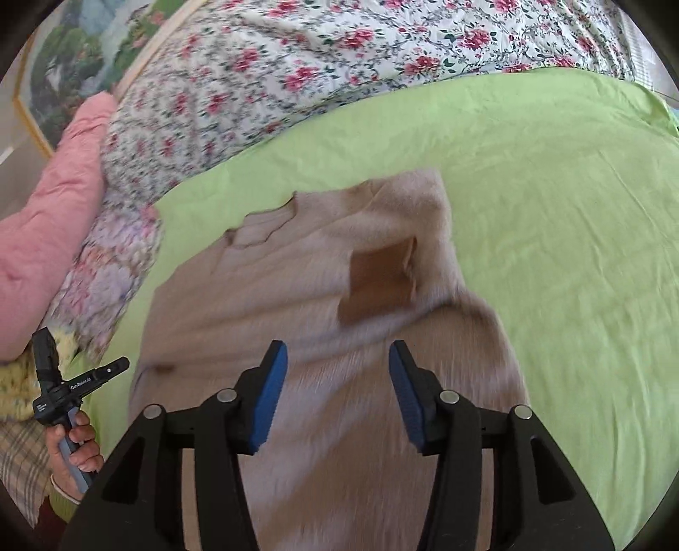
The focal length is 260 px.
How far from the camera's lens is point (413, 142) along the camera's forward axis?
0.31 metres

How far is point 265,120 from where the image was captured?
14.89 inches

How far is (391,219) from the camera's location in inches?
9.83

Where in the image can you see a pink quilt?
[55,212]

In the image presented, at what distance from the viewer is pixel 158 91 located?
0.33 meters

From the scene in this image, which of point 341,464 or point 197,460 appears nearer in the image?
point 197,460

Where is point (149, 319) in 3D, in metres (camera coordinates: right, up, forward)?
(-0.321, -0.069, 0.360)

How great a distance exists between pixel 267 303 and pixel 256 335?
32 mm

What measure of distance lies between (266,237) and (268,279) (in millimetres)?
105

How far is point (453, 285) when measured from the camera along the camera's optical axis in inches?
6.66

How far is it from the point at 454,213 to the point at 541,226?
0.287ft

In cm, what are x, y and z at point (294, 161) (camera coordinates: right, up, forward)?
(-6.8, 19.3, 39.5)

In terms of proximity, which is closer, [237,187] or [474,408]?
[474,408]

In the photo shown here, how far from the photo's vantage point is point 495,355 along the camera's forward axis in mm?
133

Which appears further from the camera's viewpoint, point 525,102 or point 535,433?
point 525,102

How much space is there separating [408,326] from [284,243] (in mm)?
194

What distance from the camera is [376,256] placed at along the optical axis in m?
0.23

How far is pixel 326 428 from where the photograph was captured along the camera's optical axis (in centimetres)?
17.3
